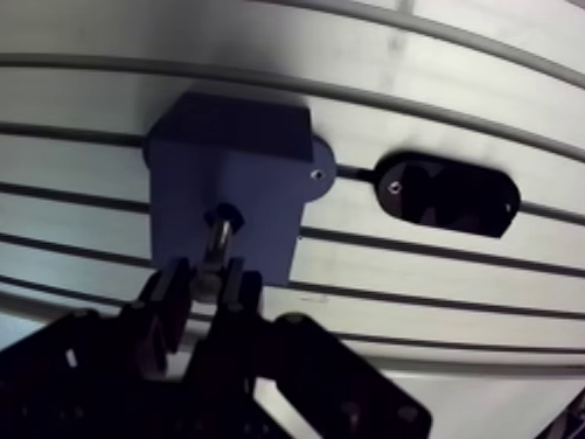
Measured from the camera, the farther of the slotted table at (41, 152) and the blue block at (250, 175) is the slotted table.
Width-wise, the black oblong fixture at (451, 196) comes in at 5 cm.
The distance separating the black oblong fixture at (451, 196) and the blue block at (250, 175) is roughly 14 cm.
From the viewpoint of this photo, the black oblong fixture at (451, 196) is 27 cm away.
